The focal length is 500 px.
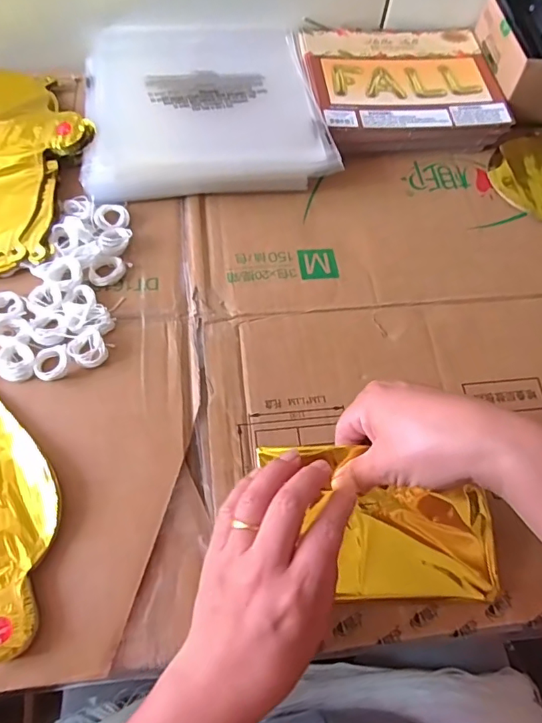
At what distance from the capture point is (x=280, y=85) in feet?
1.680

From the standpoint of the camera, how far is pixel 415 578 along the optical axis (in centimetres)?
33.4

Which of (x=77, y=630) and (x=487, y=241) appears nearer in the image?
(x=77, y=630)

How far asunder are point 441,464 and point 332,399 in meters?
0.123

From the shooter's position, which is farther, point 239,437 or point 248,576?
point 239,437

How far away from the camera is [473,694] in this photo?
47.1cm

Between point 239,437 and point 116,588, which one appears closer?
point 116,588

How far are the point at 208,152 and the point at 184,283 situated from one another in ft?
0.452

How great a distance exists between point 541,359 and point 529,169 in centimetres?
22.1

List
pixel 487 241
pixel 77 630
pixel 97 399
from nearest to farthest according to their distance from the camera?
pixel 77 630
pixel 97 399
pixel 487 241

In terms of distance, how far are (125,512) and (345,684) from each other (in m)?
0.304

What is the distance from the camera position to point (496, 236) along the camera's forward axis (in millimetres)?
470

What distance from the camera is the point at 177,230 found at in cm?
45.6

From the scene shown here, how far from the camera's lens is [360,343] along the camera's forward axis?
41.1cm

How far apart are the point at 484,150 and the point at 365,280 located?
0.748 feet

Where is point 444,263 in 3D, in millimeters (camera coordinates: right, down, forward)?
(157, -89, 452)

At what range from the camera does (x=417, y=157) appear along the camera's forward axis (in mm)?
515

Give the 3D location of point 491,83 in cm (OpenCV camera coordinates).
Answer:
(23.3, -29.4, 52.6)

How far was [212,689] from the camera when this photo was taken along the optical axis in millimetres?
256

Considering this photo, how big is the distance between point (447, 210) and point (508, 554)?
31.3 cm

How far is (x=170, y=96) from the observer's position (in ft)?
1.624

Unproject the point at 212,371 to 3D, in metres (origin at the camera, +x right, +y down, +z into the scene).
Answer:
(-0.046, 0.008, 0.393)

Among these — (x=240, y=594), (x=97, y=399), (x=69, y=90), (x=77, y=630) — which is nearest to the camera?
(x=240, y=594)
